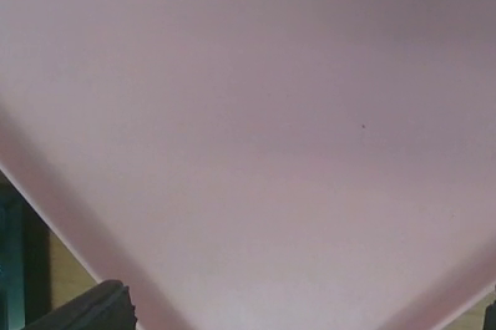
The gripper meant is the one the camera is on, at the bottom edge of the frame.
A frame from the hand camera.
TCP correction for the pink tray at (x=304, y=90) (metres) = left by 0.00, up by 0.01
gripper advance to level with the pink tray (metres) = 0.10
